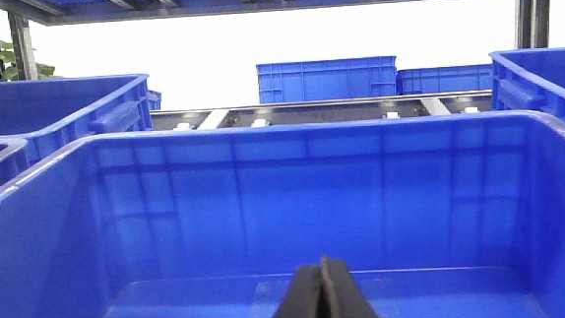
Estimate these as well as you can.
Would you say the blue bin at (152,246) is less than 20 cm from the gripper's fingertips? no
